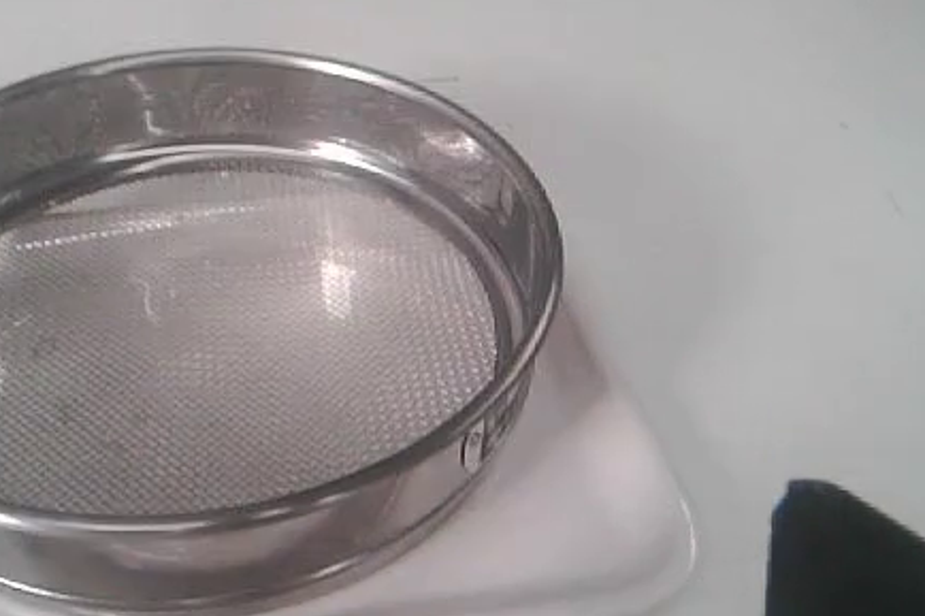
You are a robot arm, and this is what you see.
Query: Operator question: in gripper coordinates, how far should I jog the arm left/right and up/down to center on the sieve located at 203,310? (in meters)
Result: Left by 0.05 meters, down by 0.06 meters
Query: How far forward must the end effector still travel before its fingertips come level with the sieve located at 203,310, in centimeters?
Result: About 22 centimeters
